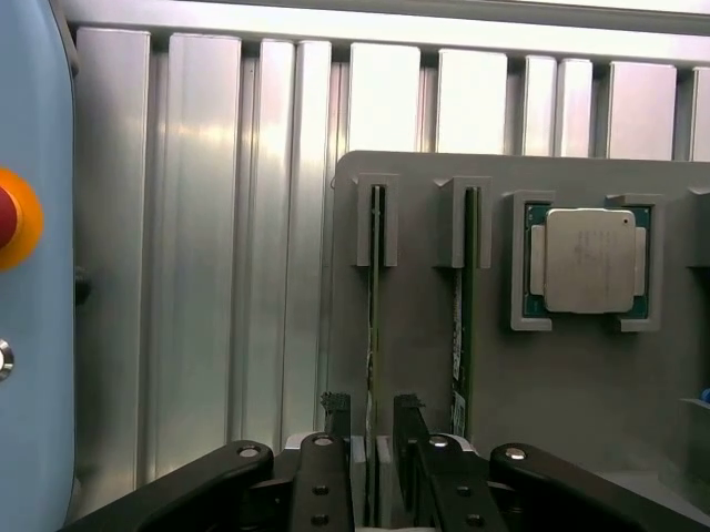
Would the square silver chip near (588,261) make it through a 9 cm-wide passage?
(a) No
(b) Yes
b
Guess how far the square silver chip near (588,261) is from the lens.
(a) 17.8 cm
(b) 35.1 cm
a
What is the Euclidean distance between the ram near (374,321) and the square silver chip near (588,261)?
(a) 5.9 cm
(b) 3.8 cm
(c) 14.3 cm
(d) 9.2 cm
d
